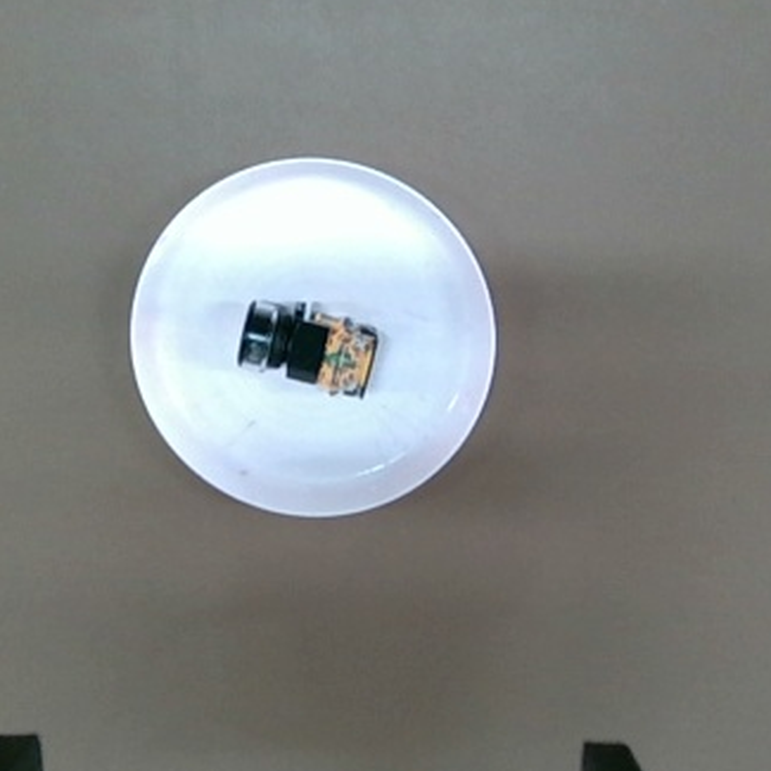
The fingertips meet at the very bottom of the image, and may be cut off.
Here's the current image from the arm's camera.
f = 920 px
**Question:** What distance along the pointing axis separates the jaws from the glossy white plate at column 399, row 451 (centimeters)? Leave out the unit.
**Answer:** 33.6

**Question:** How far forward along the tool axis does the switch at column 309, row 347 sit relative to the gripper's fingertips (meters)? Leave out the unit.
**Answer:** 0.300

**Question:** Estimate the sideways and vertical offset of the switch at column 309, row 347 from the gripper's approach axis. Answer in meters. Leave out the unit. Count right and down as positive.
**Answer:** -0.021, -0.067

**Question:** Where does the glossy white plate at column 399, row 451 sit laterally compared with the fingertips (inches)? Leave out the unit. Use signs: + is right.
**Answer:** 1.0

